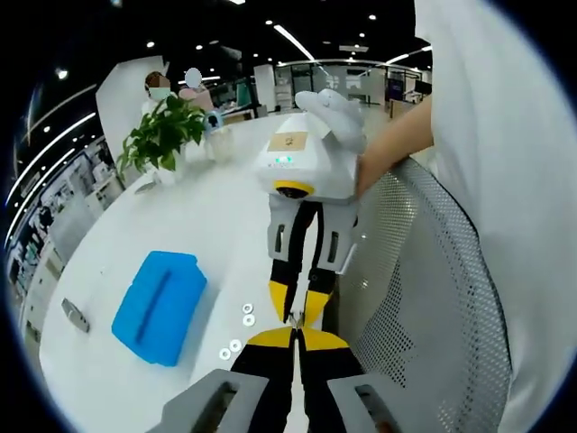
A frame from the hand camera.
Is it the spot at pixel (351, 78) or the spot at pixel (244, 203) that's farther from the camera? spot at pixel (351, 78)
Estimate the camera's range to the spot at pixel (210, 359). Measure in meters. 0.184
What's the depth of the spot at pixel (315, 193) in this frame? Measure in meters. 0.127
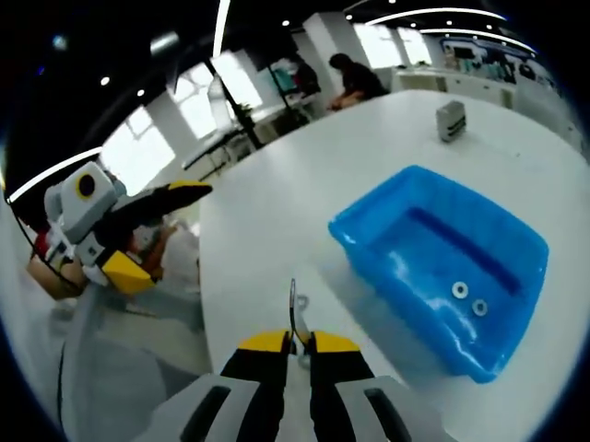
Is it the spot at pixel (237, 110) or the spot at pixel (369, 332) that's farther from the camera? spot at pixel (237, 110)
Estimate the camera's range to the spot at pixel (313, 280). Measure in meters. 0.193
What's the depth of the spot at pixel (182, 112) in this frame? Measure in meters. 2.682
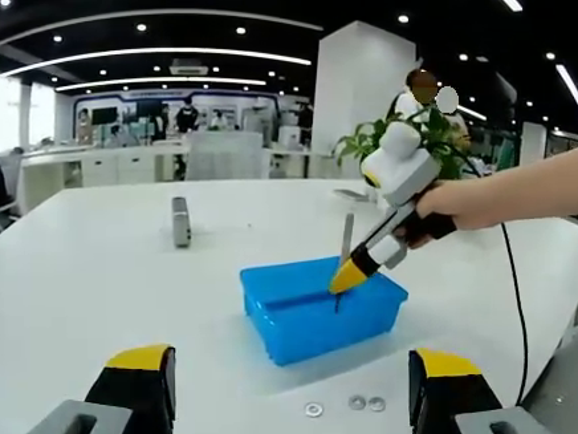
Is it the spot at pixel (292, 137) or the spot at pixel (73, 256) that's farther from the camera? spot at pixel (292, 137)
Estimate the camera's range to the spot at pixel (178, 84). Measure in meters. 4.541
What's the depth of the spot at pixel (268, 20) in this frame? Measure in meters. 3.172
